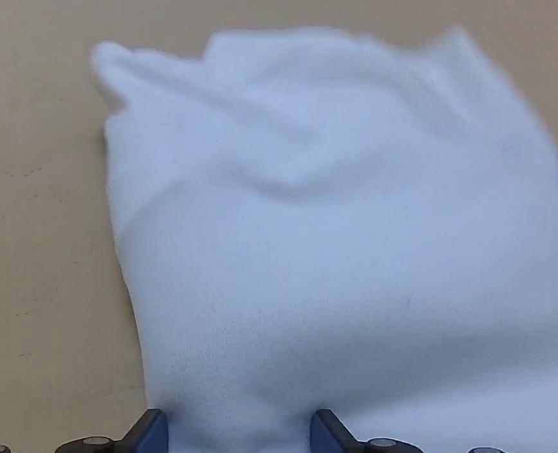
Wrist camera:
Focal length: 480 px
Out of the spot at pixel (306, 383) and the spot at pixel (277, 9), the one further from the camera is the spot at pixel (277, 9).
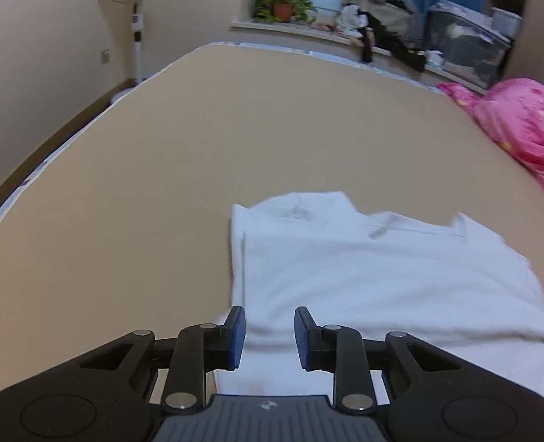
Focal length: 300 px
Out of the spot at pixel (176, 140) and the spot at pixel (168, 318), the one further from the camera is the spot at pixel (176, 140).
